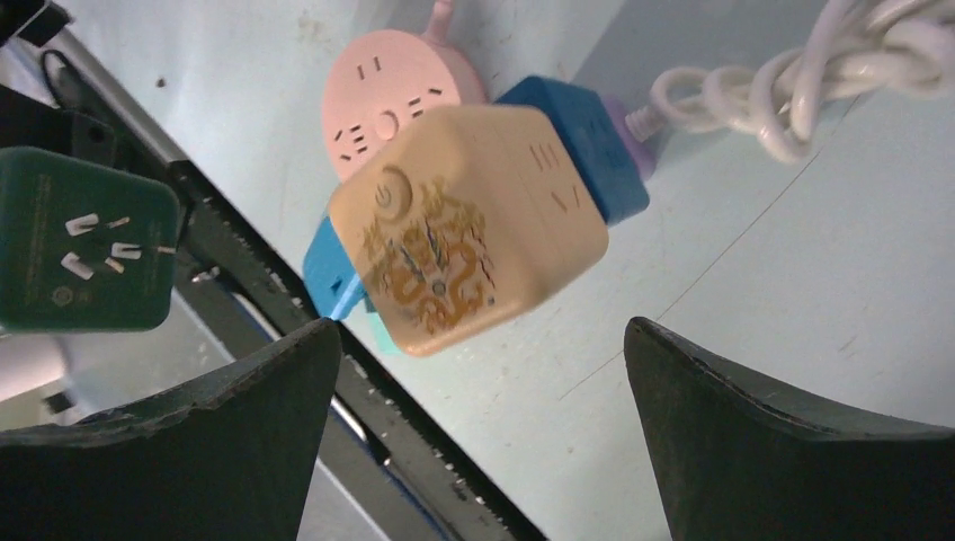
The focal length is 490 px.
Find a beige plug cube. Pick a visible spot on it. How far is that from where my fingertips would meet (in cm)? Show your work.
Where the fingertips would meet: at (479, 329), depth ≈ 14.9 cm
Beige plug cube: at (469, 224), depth ≈ 11.8 cm
Forward = object depth - fingertip depth = 11.8 - 14.9 = -3.1 cm
Right of the fingertips ≈ -0.2 cm
Down from the fingertips ≈ -2.9 cm
Total distance = √(forward² + right² + down²) = √((-3.1)² + (-0.2)² + (-2.9)²) = 4.2 cm
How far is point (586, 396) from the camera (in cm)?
29.4
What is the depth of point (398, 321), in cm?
14.0
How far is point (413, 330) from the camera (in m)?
0.138
